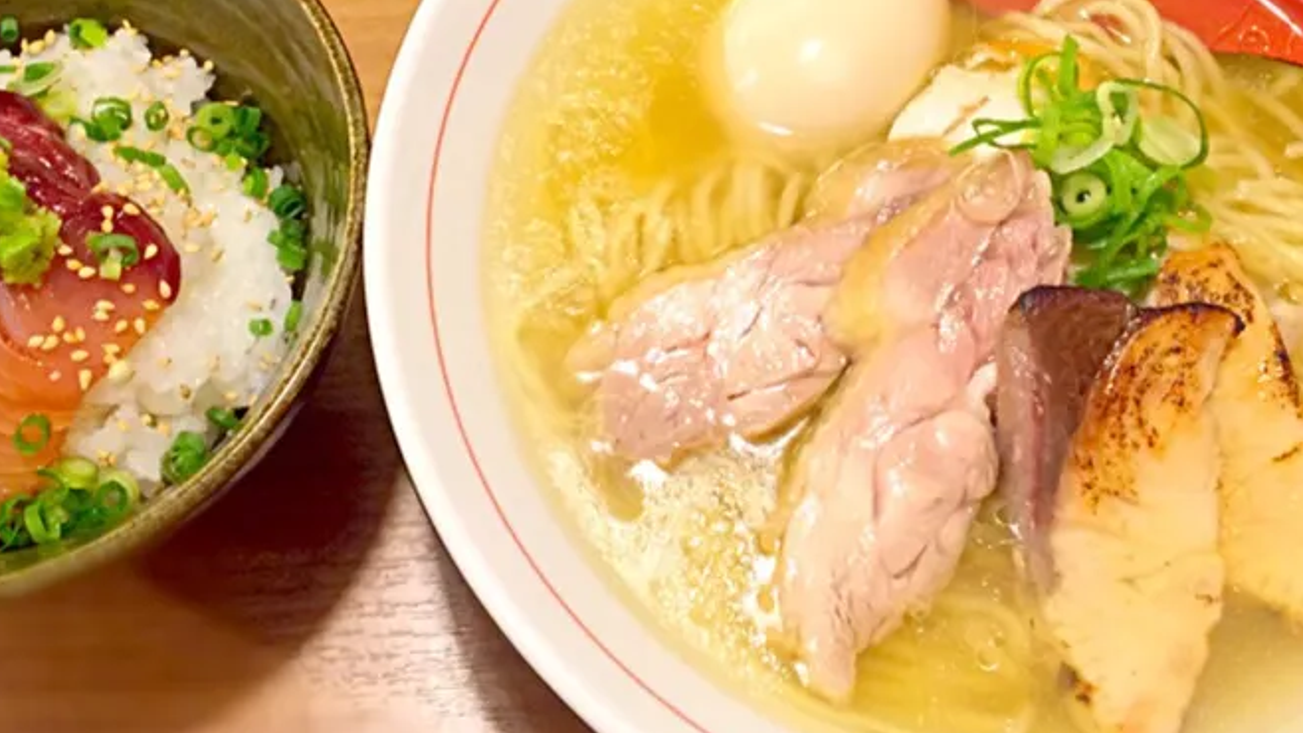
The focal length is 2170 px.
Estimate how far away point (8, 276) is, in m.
0.387
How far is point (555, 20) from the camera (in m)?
0.431
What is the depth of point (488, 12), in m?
0.410
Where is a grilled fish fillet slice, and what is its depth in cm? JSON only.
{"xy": [1141, 531], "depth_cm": 37.2}
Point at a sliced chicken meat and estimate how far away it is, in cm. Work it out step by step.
Position in the image: (907, 415)
Endpoints: (812, 688), (1006, 153)
Span in pixels = √((1006 - 812)² + (688 - 153)²) = 569 px
Physical span ≈ 10.2 cm
Distance from the camera = focal length · physical span / span in pixels = 2170 · 10.2 / 569 = 38.9 cm
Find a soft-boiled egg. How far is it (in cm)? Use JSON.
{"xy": [826, 48], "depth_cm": 43.4}
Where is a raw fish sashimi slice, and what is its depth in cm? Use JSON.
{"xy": [22, 359], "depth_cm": 38.5}
